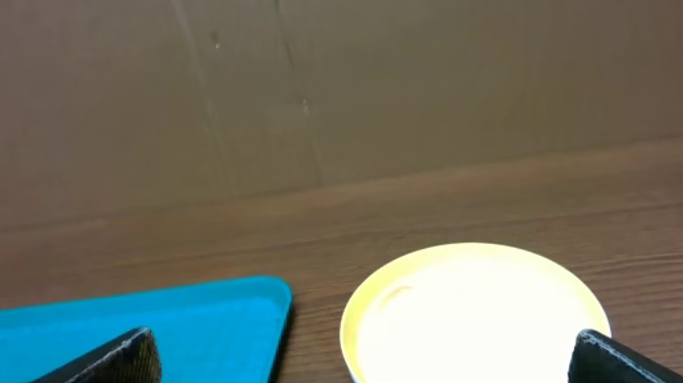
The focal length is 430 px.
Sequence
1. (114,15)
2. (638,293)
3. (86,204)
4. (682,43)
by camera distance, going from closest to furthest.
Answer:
(638,293), (682,43), (114,15), (86,204)

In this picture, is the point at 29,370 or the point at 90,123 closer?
the point at 29,370

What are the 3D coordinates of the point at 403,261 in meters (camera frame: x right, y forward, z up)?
(0.058, 0.391, -0.064)

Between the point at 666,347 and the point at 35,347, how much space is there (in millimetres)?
566

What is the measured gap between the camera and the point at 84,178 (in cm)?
71.4

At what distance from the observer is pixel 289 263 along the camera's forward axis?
0.485 metres

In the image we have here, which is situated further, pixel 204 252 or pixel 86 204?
pixel 86 204

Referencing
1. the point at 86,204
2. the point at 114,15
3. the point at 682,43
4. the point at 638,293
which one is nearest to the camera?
the point at 638,293

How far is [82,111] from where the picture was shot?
0.660 m

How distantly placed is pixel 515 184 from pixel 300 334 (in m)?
0.320

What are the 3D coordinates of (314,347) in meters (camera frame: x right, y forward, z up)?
(-0.021, 0.357, -0.130)

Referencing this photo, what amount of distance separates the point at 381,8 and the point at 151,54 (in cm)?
32.1

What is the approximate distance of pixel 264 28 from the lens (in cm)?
56.5

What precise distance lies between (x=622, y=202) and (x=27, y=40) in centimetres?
79.3

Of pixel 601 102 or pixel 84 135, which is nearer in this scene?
pixel 601 102

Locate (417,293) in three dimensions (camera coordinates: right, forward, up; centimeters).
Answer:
(6.7, 37.5, -9.0)

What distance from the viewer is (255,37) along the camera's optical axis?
1.877ft

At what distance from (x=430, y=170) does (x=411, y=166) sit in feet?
0.090

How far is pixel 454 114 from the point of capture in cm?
57.4

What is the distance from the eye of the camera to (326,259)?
475mm

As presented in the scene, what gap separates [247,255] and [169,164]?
246 mm

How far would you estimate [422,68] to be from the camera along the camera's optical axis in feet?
1.817

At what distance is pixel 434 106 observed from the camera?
1.880ft
